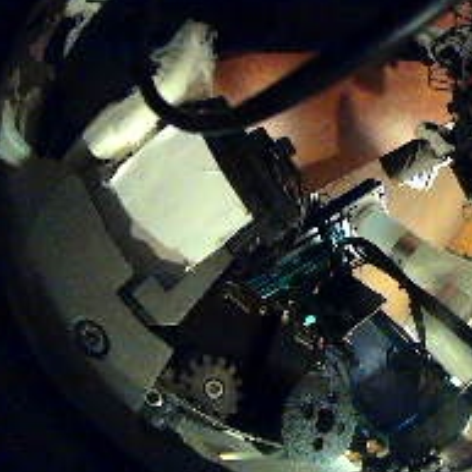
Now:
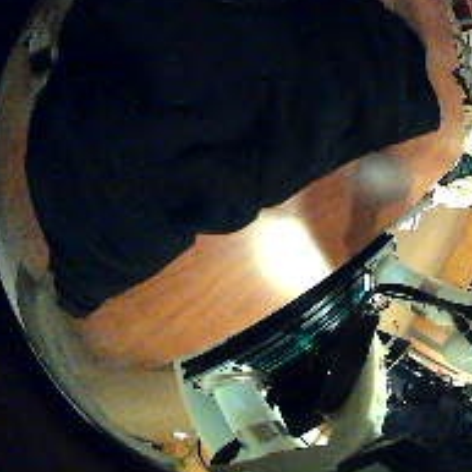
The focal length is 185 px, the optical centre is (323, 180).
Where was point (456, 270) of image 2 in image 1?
[471, 237]
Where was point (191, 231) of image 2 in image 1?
moved
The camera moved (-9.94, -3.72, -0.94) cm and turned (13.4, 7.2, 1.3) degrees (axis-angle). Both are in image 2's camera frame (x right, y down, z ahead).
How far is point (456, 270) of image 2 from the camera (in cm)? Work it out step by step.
Match in image 1: (471, 237)
Lens distortion: too large to triangulate
Depth: about 376.2 cm
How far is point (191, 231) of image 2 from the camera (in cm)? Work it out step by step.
Match in image 1: it moved, so can't triangulate
Depth: about 10.4 cm
